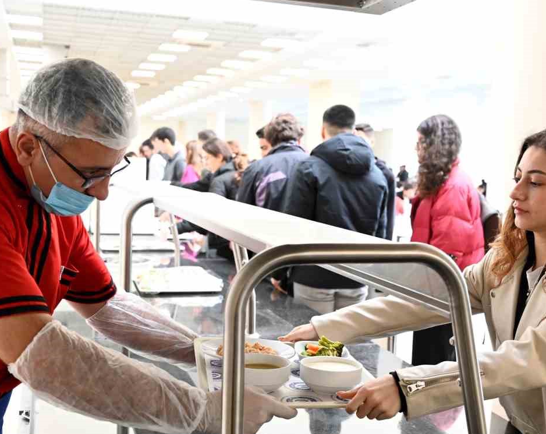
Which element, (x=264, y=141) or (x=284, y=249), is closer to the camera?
(x=284, y=249)

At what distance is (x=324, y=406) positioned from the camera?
1077 millimetres

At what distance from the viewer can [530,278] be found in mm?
1441

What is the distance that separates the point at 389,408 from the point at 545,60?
8.99 ft

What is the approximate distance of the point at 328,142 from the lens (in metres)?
3.39

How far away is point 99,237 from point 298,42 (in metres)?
6.50

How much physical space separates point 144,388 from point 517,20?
3180mm

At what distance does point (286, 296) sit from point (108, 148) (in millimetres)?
1606

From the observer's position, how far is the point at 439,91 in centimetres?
1384

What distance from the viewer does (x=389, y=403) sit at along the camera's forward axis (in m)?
1.07

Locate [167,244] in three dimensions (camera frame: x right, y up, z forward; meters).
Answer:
(-0.63, -0.16, 3.97)

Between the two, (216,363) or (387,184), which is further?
(387,184)

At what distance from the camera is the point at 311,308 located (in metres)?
2.55

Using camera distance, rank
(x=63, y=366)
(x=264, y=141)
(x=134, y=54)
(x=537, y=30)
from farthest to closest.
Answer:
(x=134, y=54), (x=264, y=141), (x=537, y=30), (x=63, y=366)

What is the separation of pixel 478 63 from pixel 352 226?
287 inches

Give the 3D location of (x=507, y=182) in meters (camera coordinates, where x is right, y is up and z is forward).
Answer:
(1.21, 0.18, 3.61)

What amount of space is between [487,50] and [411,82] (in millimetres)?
3740

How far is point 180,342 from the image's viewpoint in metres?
1.50

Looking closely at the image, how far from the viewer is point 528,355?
1203 mm

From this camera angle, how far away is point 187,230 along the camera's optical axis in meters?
4.68

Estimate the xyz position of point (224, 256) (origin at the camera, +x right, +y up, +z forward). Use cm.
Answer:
(-27, -22, 371)

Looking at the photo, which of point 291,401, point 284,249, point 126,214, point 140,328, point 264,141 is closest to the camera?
point 284,249

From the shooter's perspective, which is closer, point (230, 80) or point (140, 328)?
point (140, 328)
